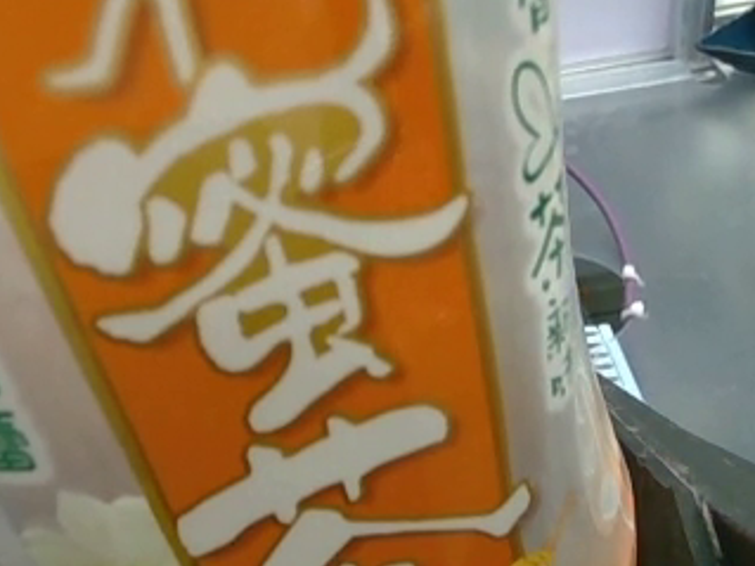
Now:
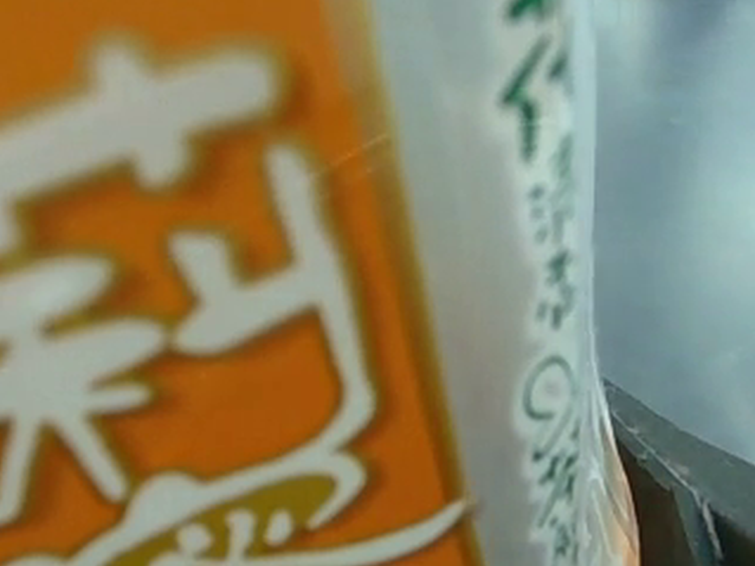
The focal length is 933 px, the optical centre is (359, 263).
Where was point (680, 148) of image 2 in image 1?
out of view
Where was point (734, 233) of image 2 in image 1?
out of view
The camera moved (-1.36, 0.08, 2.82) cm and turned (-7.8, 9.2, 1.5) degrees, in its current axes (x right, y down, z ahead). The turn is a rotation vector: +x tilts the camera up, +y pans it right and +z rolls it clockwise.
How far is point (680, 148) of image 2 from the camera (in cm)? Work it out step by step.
In image 1: out of view, so can't triangulate
Depth ≈ 60.1 cm
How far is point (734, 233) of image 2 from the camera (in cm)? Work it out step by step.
In image 1: out of view, so can't triangulate
Depth ≈ 54.6 cm
